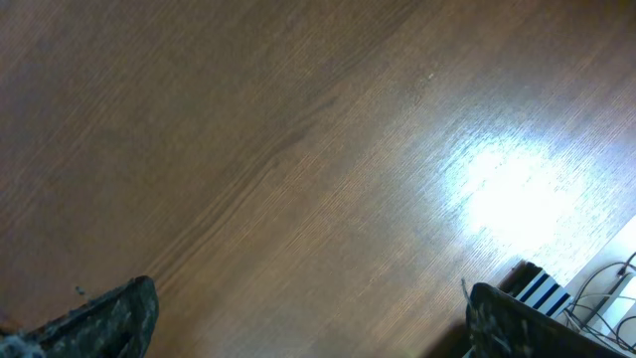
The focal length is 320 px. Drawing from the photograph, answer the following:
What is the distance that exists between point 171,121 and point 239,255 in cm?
17.0

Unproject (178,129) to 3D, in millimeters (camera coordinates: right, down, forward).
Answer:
(-152, -53, 357)

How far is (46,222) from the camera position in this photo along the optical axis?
1.176 feet

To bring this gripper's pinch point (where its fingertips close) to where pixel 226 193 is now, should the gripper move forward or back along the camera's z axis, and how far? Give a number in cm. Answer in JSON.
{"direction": "forward", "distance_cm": 27.4}

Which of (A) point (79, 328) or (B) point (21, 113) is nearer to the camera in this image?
(A) point (79, 328)

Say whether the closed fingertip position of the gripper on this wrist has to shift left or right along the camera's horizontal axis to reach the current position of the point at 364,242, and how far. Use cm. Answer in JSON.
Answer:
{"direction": "right", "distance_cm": 5.9}

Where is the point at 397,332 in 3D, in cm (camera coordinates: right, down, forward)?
(10.3, 19.5, 40.4)

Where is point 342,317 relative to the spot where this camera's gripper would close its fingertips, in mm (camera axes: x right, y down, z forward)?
(34, 138, 302)

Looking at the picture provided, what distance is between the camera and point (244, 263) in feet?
1.245

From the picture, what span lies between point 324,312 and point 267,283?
0.258ft

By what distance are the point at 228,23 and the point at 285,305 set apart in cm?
33.0

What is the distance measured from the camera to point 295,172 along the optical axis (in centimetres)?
37.1

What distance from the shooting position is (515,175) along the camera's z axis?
15.38 inches

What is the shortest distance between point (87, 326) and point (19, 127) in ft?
1.310

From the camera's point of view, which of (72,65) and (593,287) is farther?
(593,287)

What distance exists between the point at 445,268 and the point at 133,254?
37.3 cm

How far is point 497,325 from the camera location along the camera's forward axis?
3.13 inches

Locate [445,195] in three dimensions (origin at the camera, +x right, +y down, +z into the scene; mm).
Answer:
(157, 21, 387)

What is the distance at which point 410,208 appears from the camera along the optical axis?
38.6 cm

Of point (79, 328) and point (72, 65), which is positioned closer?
point (79, 328)

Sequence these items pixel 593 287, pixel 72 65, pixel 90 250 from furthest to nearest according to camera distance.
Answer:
pixel 593 287, pixel 90 250, pixel 72 65

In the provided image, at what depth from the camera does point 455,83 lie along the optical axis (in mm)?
372

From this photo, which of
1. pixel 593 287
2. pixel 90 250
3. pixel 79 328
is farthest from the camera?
pixel 593 287

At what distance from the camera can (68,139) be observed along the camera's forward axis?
1.148 ft

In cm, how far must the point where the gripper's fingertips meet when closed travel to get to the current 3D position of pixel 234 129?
29.5

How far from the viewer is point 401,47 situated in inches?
14.30

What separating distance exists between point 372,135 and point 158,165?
0.801 feet
